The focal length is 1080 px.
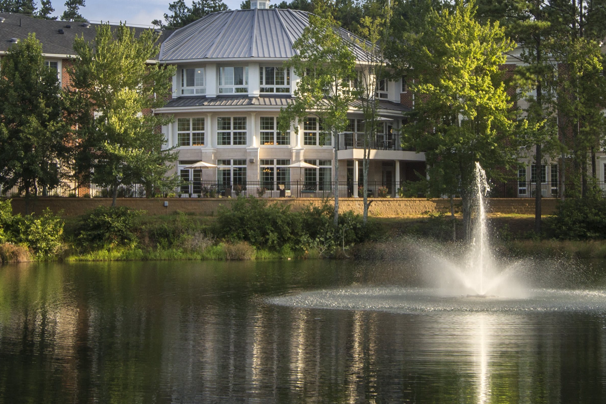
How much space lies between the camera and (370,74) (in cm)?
5406

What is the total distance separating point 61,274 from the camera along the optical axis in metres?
36.3

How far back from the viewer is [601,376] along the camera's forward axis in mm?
16023

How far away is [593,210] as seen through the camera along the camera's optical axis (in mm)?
46758

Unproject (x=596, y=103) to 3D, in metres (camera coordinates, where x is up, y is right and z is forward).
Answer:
(4.33, 12.76, 47.30)

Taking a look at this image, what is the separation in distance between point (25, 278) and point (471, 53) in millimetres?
21791

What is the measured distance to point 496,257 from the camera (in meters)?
43.1

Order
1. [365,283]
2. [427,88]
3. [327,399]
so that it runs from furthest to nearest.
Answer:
[427,88], [365,283], [327,399]

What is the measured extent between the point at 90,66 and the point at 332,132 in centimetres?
1221

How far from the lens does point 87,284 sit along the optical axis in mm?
32303

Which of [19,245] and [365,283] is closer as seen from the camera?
[365,283]

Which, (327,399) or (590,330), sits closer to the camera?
(327,399)

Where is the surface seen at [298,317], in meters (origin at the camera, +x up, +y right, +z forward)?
(-2.48, -0.10, 23.66)

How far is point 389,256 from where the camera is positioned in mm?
44197

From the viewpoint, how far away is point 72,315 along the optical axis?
23978 mm

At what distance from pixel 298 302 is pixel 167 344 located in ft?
25.8

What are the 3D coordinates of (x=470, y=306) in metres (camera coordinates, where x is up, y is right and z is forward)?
(-2.48, 3.99, 26.33)

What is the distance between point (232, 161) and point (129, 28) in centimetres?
1017

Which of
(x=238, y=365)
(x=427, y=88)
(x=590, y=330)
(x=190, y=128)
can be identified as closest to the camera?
(x=238, y=365)

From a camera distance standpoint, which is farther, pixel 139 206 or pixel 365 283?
pixel 139 206

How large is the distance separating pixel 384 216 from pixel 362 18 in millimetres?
10035

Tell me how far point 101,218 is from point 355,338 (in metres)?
26.0

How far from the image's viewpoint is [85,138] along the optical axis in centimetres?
5099
